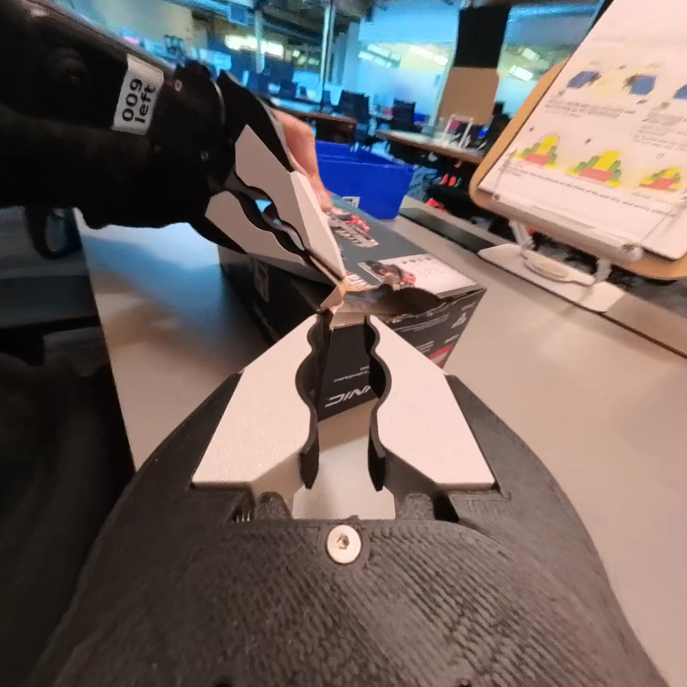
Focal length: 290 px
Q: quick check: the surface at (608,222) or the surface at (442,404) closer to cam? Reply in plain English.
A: Measured from the camera, the closer of the surface at (608,222) and the surface at (442,404) is the surface at (442,404).
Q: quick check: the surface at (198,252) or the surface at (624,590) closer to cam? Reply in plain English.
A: Measured from the camera, the closer of the surface at (198,252) and the surface at (624,590) is the surface at (624,590).
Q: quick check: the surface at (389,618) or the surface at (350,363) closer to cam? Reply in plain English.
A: Measured from the camera, the closer of the surface at (389,618) and the surface at (350,363) is the surface at (389,618).
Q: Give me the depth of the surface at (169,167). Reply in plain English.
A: The range from the camera to the surface at (169,167) is 0.194m.
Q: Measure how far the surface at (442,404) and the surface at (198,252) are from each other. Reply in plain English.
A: The vector from the surface at (442,404) to the surface at (198,252) has a length of 0.390m.
